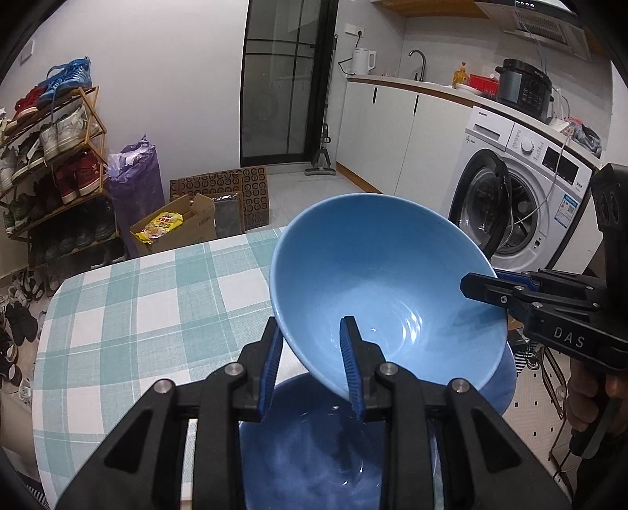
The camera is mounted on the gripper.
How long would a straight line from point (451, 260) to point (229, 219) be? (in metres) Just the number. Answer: 1.061
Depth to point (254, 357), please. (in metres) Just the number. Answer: 0.088
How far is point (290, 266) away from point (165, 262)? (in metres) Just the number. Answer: 0.356
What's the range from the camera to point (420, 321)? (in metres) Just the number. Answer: 0.194
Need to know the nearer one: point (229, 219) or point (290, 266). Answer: point (290, 266)
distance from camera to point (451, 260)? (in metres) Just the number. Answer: 0.186
